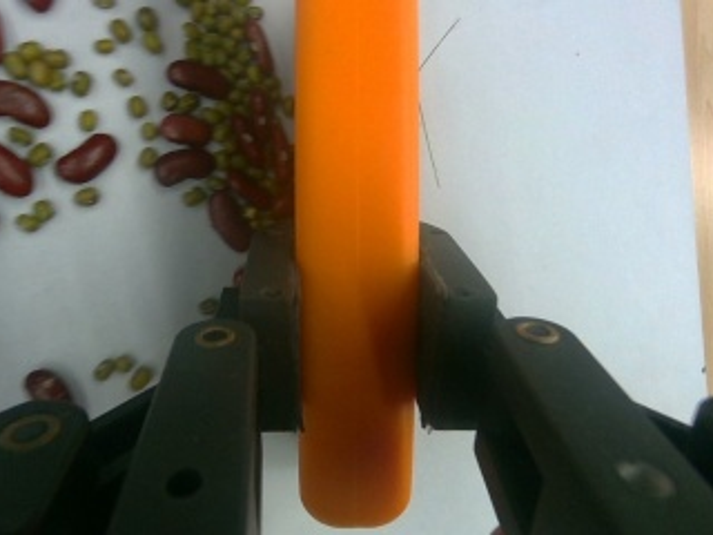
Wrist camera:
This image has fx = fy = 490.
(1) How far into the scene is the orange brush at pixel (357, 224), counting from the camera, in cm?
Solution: 7.3 centimeters
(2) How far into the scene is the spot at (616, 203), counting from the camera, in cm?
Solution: 23.6 centimeters
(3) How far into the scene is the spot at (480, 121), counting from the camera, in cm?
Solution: 18.2 centimeters
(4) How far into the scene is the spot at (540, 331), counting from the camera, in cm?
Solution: 6.5 centimeters
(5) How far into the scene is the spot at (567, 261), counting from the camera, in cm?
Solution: 21.7 centimeters
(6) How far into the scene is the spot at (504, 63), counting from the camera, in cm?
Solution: 18.8 centimeters
